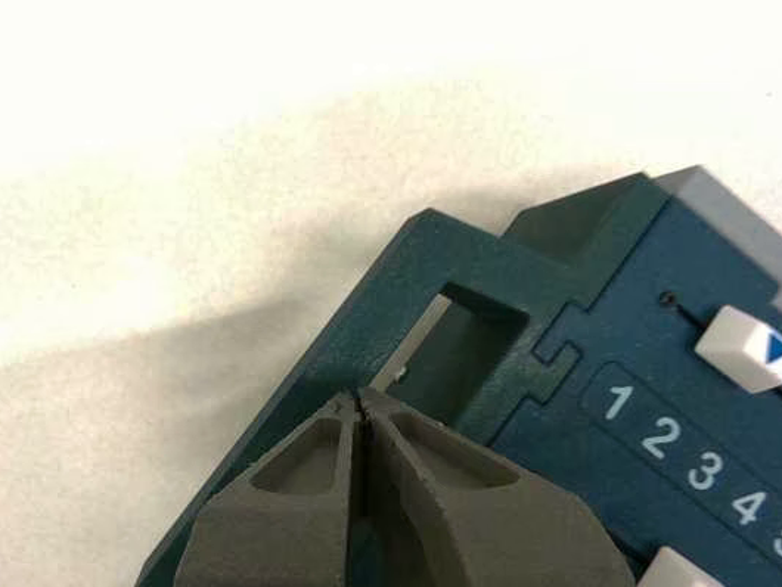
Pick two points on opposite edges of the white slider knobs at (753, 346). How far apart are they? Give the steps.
Physical size ~ 1.6 cm
Edge pixels: (730, 379), (768, 325)
Apparent size = sqrt((768 - 730)**2 + (379 - 325)**2) = 66 px
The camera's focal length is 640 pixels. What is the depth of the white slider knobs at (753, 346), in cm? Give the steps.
Depth = focal length * physical size / apparent size = 640 * 1.6 / 66 = 15.5 cm
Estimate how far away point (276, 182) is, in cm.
23.1
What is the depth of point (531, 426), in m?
0.154
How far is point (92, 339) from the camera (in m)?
0.226
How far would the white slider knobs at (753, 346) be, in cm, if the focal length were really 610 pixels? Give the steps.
Depth = focal length * physical size / apparent size = 610 * 1.6 / 66 = 14.8 cm
